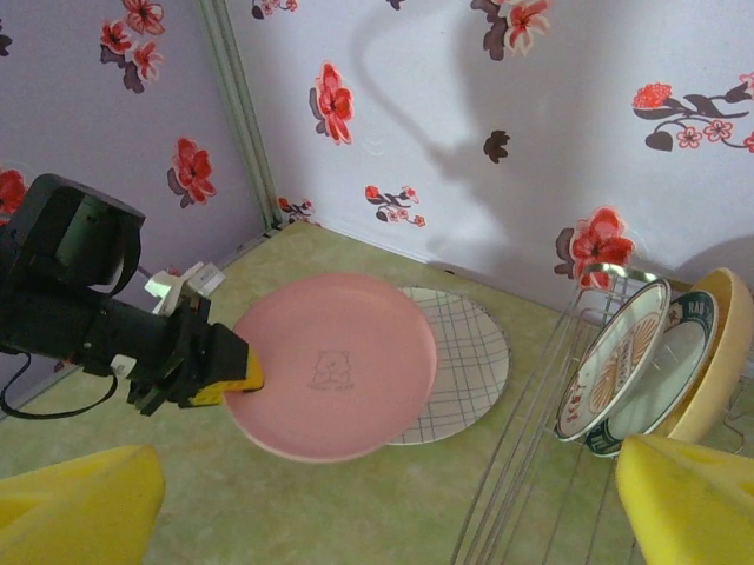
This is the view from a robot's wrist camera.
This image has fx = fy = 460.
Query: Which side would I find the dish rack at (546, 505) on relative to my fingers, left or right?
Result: Going by the photo, right.
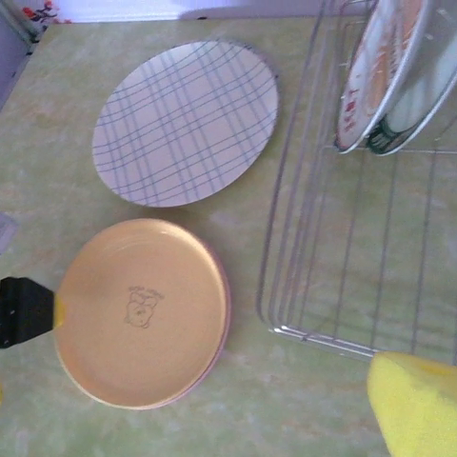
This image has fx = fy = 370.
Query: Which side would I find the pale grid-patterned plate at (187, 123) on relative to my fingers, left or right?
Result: Going by the photo, right.
